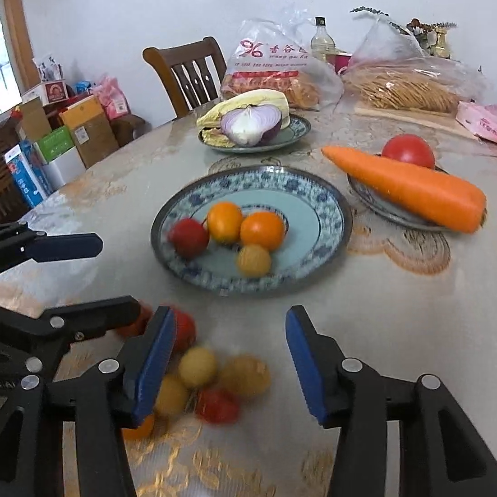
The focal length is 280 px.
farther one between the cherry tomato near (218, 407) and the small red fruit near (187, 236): small red fruit
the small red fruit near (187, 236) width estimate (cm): 2.9
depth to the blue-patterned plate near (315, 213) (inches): 9.7
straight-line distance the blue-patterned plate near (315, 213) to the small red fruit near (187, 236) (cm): 11.8
